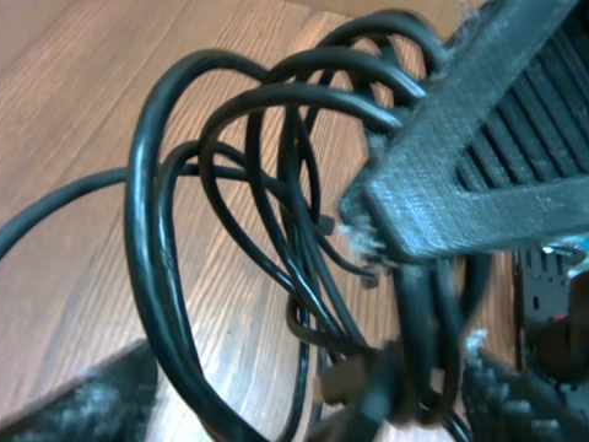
Tell which is farther away: the spot at <498, 346> or the spot at <151, 81>.
=> The spot at <151, 81>.
The spot at <438, 93> closer than 3cm to the lens?
=> No.
Q: distance between the spot at <275, 338> and the spot at <498, 346>?
=> 25.1cm.
